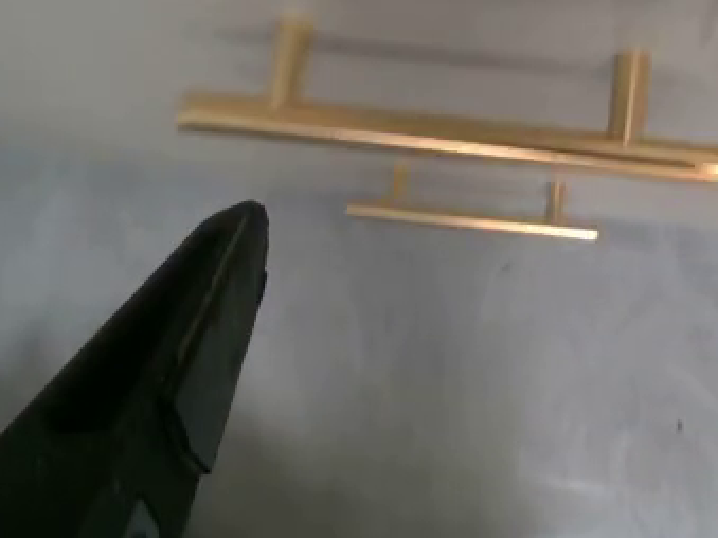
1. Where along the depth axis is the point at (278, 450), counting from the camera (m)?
The camera is 0.611 m from the point at (278, 450).
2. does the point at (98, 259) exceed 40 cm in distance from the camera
Yes
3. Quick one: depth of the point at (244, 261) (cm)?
The depth is 11.6 cm.
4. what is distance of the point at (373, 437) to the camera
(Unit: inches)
Roughly 23.5 in.
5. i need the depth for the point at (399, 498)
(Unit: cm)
Estimated at 59.6 cm.
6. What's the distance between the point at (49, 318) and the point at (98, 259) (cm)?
About 6.5 cm.
